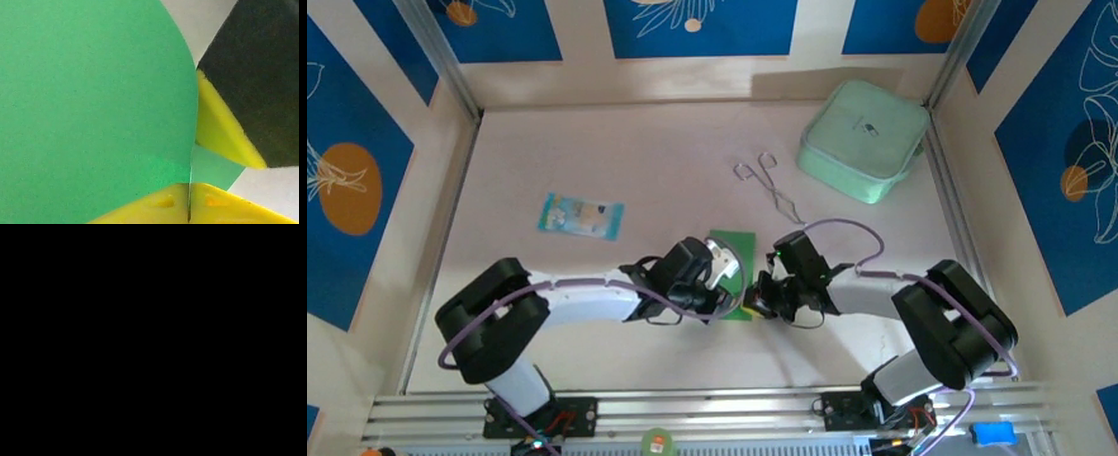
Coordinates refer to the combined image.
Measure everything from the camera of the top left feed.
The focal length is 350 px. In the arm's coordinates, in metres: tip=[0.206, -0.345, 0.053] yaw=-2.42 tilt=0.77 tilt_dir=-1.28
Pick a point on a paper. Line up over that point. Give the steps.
Paper: at (33, 82)
Where the gripper would land: (151, 190)
Offset right in the image ≈ -0.042 m
Offset up in the image ≈ 0.037 m
Image right, in the arm's axes = (cos(yaw), sin(yaw)) = (cos(-2.42), sin(-2.42)) = (-0.751, -0.661)
Image up, in the arm's axes = (-sin(yaw), cos(yaw)) = (0.661, -0.751)
Move = offset right · image right + offset up · image up = -0.042 · (-0.751, -0.661) + 0.037 · (0.661, -0.751) = (0.056, 0.000) m
New position = tip + move = (0.206, -0.345) + (0.056, 0.000) = (0.262, -0.345) m
Distance to move = √(0.056² + 0.000²) = 0.056 m
Lined up already (within 0.02 m)? 0.056 ≥ 0.02, so no
